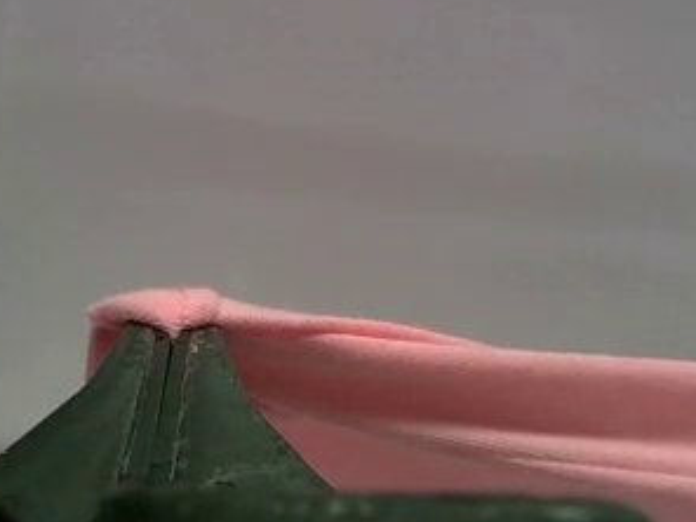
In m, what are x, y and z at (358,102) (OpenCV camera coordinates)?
(0.007, -0.130, 0.759)

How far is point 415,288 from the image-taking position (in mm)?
902

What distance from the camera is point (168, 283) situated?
0.801 meters

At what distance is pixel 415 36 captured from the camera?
29.18 inches

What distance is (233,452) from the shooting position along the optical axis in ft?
0.295

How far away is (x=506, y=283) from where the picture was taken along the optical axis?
93.8 cm

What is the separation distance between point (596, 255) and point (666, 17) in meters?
0.246

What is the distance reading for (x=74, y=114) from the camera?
2.228ft

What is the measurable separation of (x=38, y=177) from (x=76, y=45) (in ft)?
0.373

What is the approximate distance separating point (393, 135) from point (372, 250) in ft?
0.387

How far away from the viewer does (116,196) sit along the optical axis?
73.4 centimetres

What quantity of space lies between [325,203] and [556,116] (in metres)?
0.216

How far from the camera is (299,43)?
71.1 cm

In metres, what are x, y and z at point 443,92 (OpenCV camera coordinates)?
(0.077, -0.140, 0.782)

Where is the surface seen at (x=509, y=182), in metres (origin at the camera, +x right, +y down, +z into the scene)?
(0.143, -0.072, 0.863)

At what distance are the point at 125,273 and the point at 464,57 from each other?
33.5cm

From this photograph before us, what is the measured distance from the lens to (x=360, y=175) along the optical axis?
2.633ft

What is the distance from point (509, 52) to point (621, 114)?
0.464 ft
